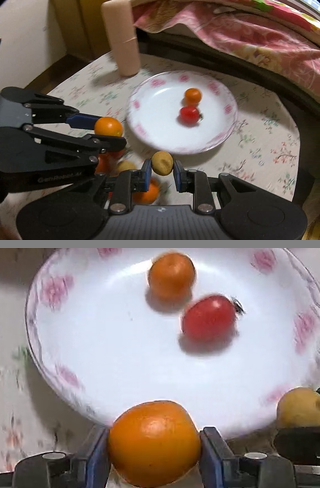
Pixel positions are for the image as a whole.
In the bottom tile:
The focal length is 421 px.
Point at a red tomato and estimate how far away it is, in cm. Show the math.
Pixel: (208, 317)
Opposite edges: (181, 319), (236, 319)
Size in the image = 236 − 181 = 55 px
Real size ≈ 3.4 cm
Distance = focal length × real size / size in the image = 421 × 3.4 / 55 = 26.0 cm
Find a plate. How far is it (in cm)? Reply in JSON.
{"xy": [69, 377], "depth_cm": 22.5}
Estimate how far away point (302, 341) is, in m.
0.25
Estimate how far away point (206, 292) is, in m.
0.29
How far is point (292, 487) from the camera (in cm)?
8.7
